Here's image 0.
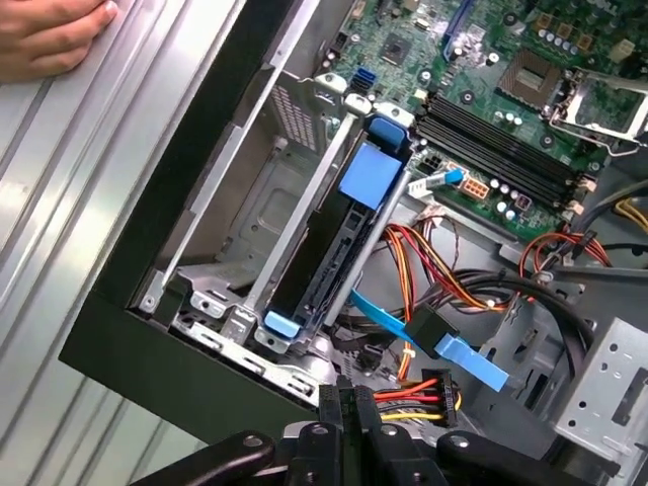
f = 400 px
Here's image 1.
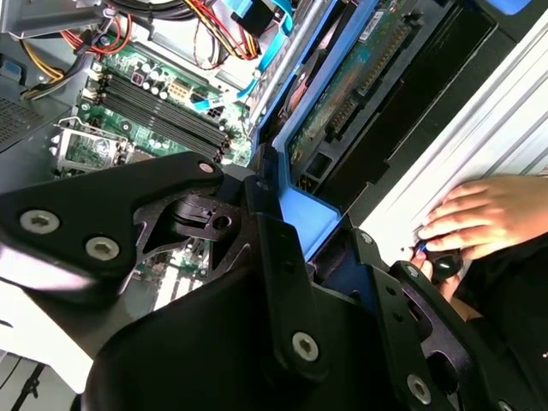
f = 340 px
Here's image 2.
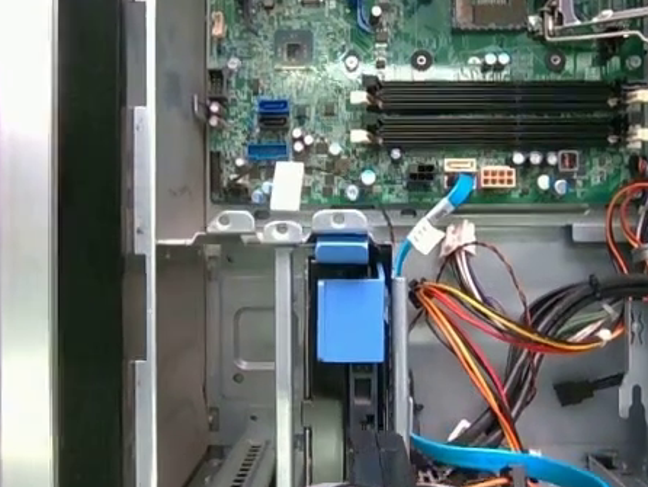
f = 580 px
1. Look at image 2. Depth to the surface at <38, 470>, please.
It's about 350 millimeters away.
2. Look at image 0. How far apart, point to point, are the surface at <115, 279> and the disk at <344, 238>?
Estimated: 106 millimeters.
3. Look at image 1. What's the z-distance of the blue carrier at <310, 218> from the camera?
Somewhere near 134 millimeters.
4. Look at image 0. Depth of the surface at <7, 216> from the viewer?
354 millimeters, roughly.
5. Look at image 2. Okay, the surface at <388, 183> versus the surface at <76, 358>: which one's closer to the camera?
That would be the surface at <76, 358>.
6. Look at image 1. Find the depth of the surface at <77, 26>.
Around 256 millimeters.
